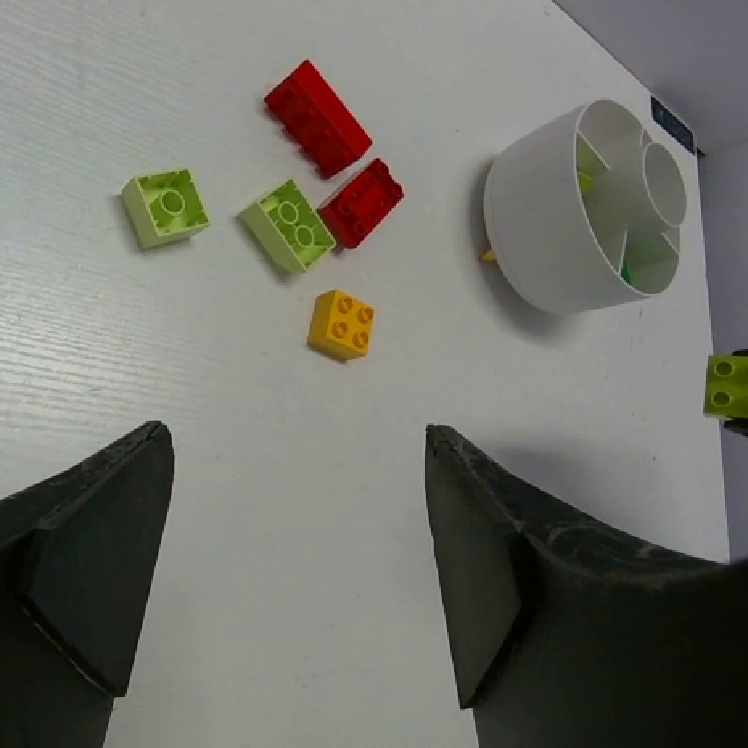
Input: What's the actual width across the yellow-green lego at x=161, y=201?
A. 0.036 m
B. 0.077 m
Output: A. 0.036 m
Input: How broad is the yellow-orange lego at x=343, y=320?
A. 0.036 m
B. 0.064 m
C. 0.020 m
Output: A. 0.036 m
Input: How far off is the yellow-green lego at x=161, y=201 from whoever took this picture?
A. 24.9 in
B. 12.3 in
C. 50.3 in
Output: B. 12.3 in
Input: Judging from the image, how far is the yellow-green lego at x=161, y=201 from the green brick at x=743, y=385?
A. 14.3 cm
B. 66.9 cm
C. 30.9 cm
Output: C. 30.9 cm
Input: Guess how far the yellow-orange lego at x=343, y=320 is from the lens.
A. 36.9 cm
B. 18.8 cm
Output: A. 36.9 cm
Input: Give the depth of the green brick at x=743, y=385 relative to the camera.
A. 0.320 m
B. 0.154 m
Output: A. 0.320 m
